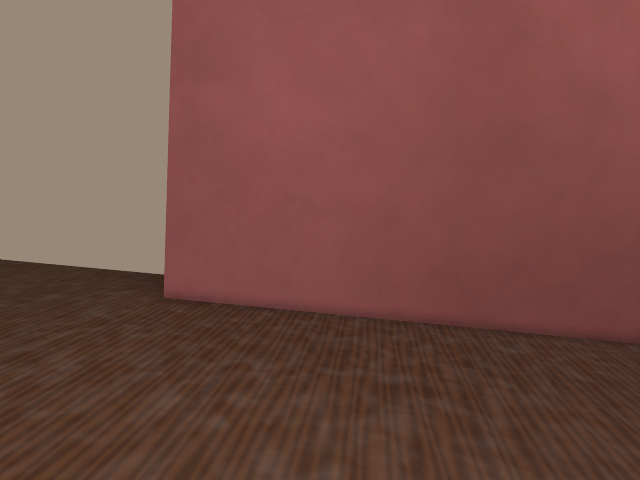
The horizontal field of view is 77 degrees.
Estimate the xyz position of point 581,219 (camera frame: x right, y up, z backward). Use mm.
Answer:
(673, 53, -1035)

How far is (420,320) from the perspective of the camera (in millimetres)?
1099

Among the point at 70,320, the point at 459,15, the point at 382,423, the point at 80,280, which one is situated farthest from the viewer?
the point at 80,280

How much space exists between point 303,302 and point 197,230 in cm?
35.8

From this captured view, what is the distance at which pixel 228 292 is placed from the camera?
1136 mm

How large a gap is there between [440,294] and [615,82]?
677 millimetres

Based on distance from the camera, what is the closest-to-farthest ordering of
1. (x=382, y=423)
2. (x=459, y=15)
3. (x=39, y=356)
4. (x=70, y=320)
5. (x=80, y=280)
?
(x=382, y=423) < (x=39, y=356) < (x=70, y=320) < (x=459, y=15) < (x=80, y=280)

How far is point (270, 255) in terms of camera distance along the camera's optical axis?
3.655 feet

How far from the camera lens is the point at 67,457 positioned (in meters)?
0.474

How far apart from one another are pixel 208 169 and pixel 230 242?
20.9 cm

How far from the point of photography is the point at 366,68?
103.8 cm

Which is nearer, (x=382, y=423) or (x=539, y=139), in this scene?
(x=382, y=423)

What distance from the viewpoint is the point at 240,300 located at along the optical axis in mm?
1135

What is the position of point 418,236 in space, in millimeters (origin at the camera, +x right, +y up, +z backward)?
(263, 9, -1074)

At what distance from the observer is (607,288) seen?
1.048 m

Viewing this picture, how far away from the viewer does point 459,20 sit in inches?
39.66

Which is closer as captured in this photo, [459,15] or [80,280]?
[459,15]

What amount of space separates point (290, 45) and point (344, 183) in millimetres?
384

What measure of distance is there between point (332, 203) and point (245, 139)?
291 mm

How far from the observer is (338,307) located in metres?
1.114

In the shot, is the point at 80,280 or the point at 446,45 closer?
the point at 446,45

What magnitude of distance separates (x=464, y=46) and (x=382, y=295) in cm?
67.3

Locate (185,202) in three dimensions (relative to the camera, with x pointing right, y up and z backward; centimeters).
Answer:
(-37.4, 10.4, -111.8)
